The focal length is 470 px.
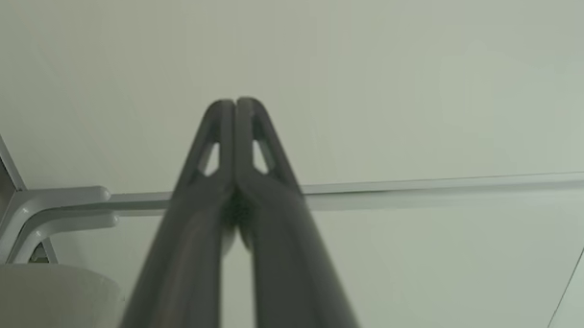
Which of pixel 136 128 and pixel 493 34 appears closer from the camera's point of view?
pixel 493 34

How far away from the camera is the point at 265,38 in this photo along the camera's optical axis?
2.322 ft

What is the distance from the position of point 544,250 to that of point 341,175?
1.670ft

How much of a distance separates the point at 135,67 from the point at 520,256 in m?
0.916

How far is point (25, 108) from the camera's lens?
76.7cm

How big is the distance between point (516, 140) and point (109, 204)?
792 millimetres

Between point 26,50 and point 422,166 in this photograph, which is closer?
point 26,50

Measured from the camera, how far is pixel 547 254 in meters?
1.120

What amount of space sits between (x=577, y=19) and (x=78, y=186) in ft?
3.007

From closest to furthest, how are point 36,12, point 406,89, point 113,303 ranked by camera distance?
point 36,12, point 113,303, point 406,89

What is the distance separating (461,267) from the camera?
1139 millimetres

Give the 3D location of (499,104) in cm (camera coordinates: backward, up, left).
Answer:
(-83.4, 10.6, -35.8)

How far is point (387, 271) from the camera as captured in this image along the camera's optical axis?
114.2 cm

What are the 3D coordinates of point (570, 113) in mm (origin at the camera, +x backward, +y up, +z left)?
(-861, 91, -488)

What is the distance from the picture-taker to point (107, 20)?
2.170ft

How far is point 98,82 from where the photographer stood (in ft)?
2.426

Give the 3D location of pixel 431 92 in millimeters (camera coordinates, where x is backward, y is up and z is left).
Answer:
(-806, 122, -236)

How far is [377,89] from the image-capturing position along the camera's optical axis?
2.610 feet

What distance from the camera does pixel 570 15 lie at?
0.718m

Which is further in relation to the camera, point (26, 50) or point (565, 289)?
point (565, 289)

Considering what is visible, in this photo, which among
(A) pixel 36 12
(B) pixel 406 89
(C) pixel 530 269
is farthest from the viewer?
(C) pixel 530 269

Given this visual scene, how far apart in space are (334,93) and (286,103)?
3.25 inches

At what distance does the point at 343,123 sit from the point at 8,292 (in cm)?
58.5
